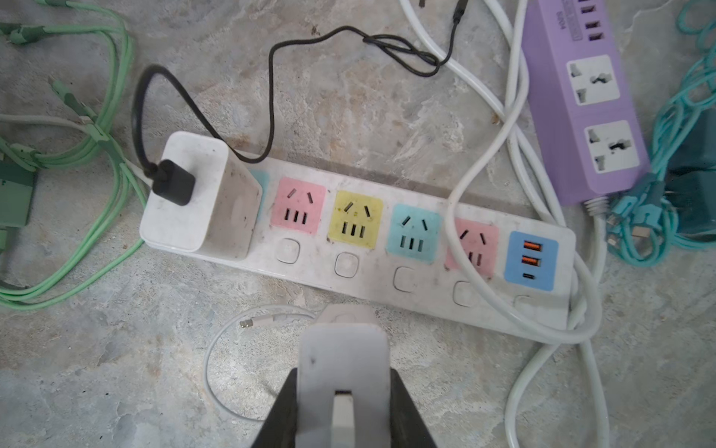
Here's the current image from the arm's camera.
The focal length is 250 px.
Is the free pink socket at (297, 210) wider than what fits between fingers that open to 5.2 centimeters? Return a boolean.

false

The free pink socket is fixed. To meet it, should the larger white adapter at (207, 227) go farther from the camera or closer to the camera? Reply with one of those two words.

farther

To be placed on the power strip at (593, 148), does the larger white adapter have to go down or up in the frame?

up

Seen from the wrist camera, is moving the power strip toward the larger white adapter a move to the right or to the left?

left

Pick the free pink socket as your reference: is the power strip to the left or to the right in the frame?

right

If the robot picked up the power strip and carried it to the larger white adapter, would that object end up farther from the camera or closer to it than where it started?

closer

